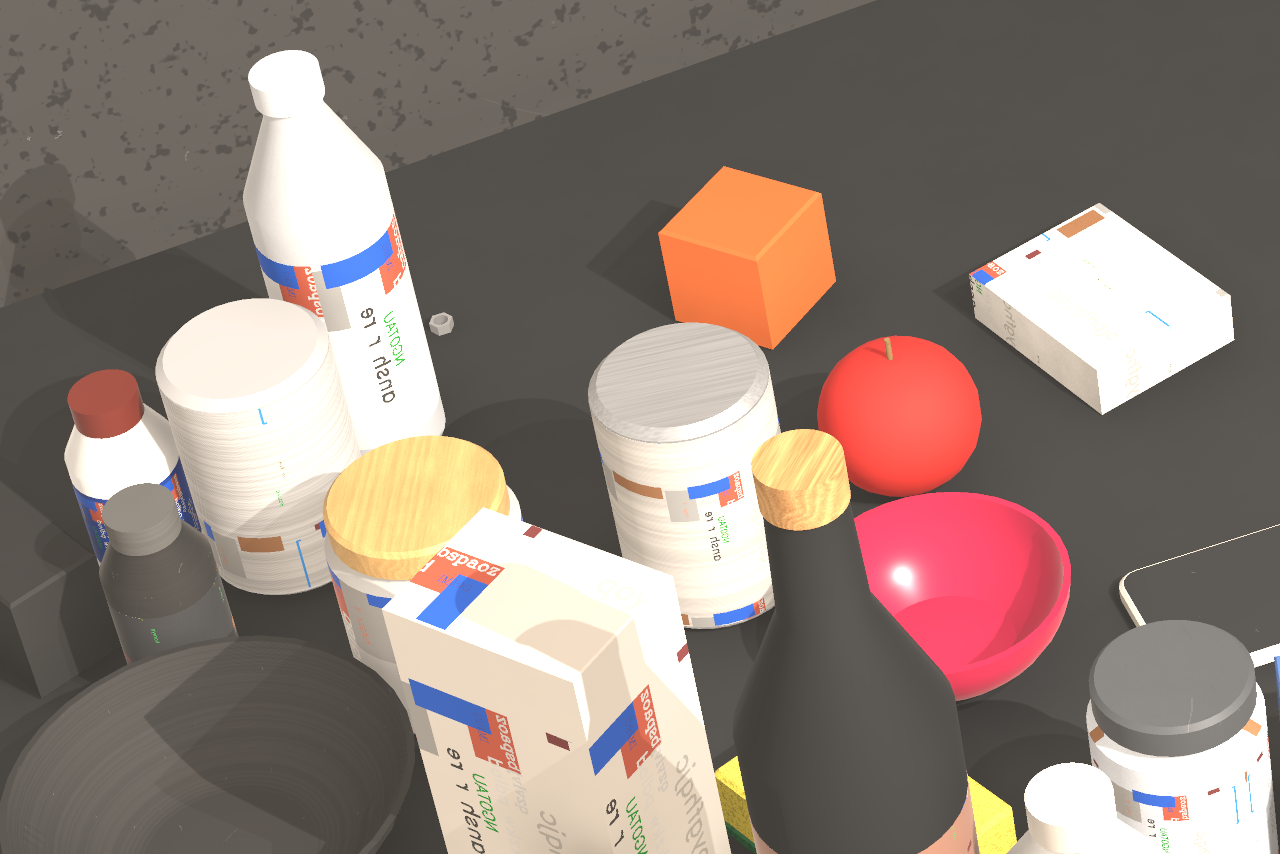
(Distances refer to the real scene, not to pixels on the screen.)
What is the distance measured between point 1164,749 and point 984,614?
216mm

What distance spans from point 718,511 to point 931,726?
12.27 inches

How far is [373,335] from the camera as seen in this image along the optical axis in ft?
5.94

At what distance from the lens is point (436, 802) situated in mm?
1597

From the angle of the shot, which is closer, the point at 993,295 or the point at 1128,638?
the point at 1128,638

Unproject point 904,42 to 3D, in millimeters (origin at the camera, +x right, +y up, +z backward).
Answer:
(128, 186, -2043)

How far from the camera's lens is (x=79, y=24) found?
1.97m

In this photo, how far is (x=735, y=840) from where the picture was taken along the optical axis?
5.408ft

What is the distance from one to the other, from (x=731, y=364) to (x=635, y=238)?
269mm

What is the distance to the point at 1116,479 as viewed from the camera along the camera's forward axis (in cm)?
177.4

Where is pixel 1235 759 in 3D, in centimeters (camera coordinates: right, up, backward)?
(21.4, -12.0, -151.8)

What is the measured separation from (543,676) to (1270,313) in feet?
1.59

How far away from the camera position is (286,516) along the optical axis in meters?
1.77

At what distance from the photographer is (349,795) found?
1688 millimetres

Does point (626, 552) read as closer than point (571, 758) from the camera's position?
No

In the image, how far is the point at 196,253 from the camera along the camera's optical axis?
200.4 centimetres

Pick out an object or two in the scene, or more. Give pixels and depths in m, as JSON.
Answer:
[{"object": "can", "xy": [689, 463], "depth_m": 1.681}]
